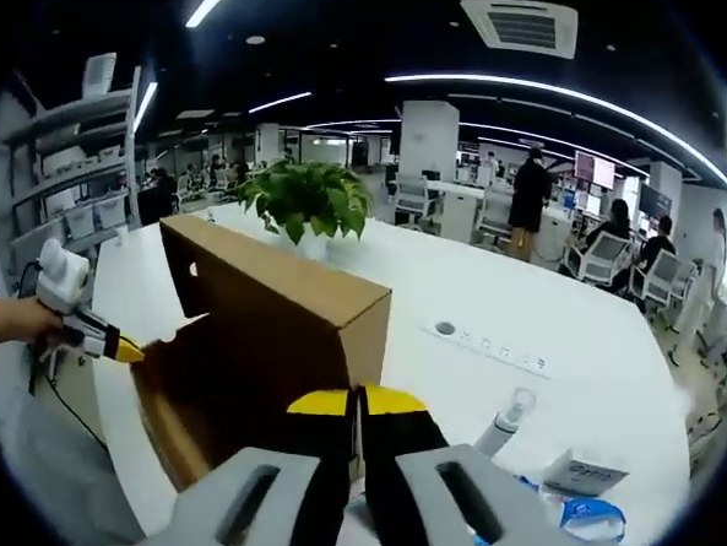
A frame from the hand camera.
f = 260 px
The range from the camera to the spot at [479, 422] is 28.9 cm.
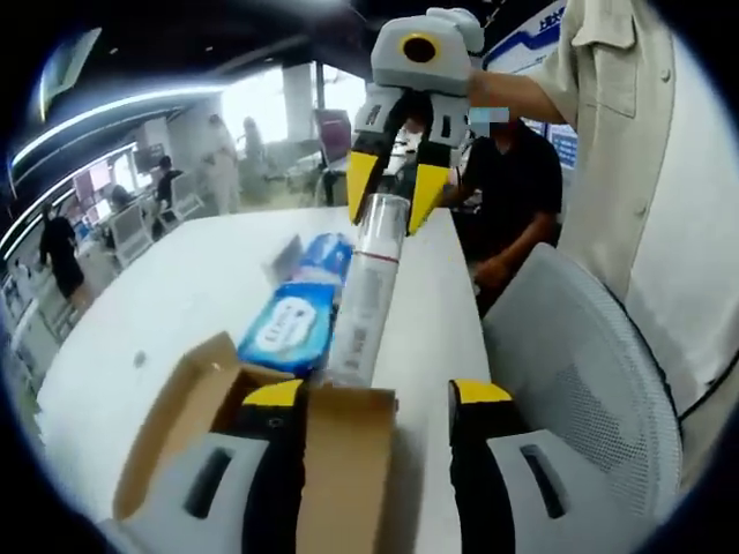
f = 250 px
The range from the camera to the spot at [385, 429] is 15.9 cm.
